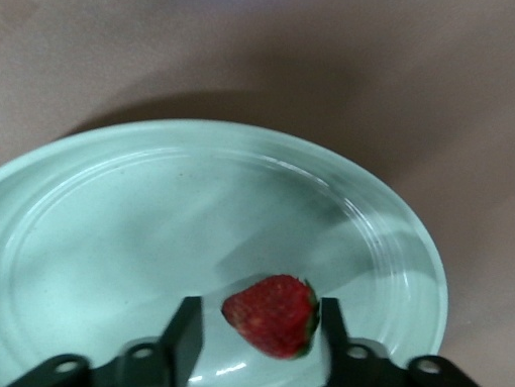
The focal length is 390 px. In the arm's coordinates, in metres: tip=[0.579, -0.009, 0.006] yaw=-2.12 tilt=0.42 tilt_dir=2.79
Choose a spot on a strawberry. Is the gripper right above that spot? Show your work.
Strawberry: pixel (274, 314)
Going straight down, the gripper lands at: (260, 318)
Offset right in the picture ≈ 0.005 m
Offset up in the picture ≈ 0.016 m
Picture right, in the arm's axes = (cos(yaw), sin(yaw)) = (cos(-2.12), sin(-2.12)) = (-0.522, -0.853)
Picture up, in the arm's axes = (-sin(yaw), cos(yaw)) = (0.853, -0.522)
Move = offset right * picture right + offset up * picture up = 0.005 * (-0.522, -0.853) + 0.016 * (0.853, -0.522) = (0.011, -0.013) m
New position = tip + move = (0.579, -0.009) + (0.011, -0.013) = (0.590, -0.022) m
Distance to move = sqrt(0.011^2 + (-0.013)^2) = 0.017 m
Lined up (within 0.02 m)? 0.017 < 0.02, so yes
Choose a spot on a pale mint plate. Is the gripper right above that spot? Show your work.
Pale mint plate: pixel (87, 236)
Going straight down, the gripper lands at: (260, 318)
Offset right in the picture ≈ -0.064 m
Offset up in the picture ≈ 0.040 m
Picture right, in the arm's axes = (cos(yaw), sin(yaw)) = (cos(-2.12), sin(-2.12)) = (-0.522, -0.853)
Picture up, in the arm's axes = (-sin(yaw), cos(yaw)) = (0.853, -0.522)
Move = offset right * picture right + offset up * picture up = -0.064 * (-0.522, -0.853) + 0.040 * (0.853, -0.522) = (0.068, 0.034) m
New position = tip + move = (0.579, -0.009) + (0.068, 0.034) = (0.647, 0.025) m
Distance to move = sqrt(0.068^2 + 0.034^2) = 0.076 m
Lined up (within 0.02 m)? 0.076 >= 0.02, so no
